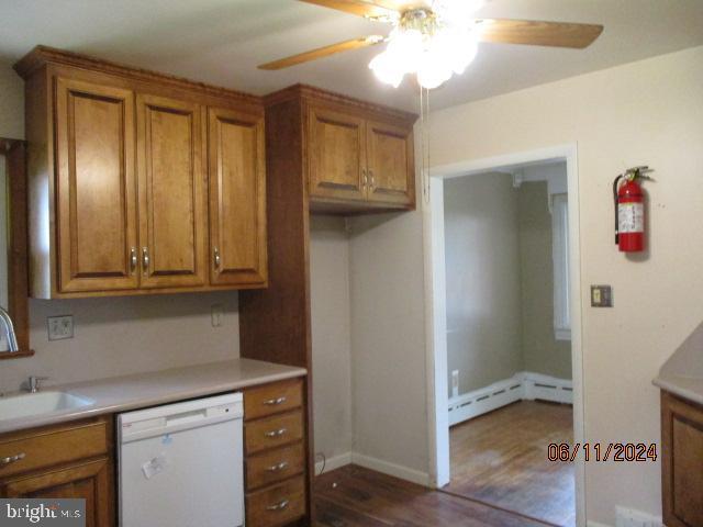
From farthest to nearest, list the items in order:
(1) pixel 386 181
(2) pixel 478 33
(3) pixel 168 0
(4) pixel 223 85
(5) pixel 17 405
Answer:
(1) pixel 386 181
(4) pixel 223 85
(5) pixel 17 405
(3) pixel 168 0
(2) pixel 478 33

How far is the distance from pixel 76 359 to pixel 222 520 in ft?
3.29

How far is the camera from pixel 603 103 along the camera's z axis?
8.77 ft

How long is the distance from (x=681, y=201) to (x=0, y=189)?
2.97 metres

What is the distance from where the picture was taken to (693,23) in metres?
2.13

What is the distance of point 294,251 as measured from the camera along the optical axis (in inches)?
113

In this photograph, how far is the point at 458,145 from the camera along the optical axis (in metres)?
3.23

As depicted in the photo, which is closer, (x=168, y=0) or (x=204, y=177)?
(x=168, y=0)

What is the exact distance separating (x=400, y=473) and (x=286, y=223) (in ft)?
5.82

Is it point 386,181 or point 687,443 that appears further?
point 386,181

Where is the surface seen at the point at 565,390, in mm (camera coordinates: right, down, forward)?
(1966, 1168, 5152)

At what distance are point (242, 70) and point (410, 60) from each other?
128cm

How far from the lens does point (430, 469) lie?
3.39 m

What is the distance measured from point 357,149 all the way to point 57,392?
1909mm

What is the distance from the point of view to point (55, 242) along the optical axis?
7.50 feet

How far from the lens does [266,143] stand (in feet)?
9.90

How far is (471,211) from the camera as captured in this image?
194 inches

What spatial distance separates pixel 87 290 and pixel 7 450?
0.69 meters

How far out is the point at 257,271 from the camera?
9.80ft

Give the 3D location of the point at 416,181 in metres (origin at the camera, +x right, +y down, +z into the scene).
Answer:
(0.40, -0.50, 3.44)

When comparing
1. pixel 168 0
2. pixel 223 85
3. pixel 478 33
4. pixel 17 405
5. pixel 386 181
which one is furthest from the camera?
pixel 386 181

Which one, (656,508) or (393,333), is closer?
(656,508)

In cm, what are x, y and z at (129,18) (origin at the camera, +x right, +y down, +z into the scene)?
(-80, -88, 200)
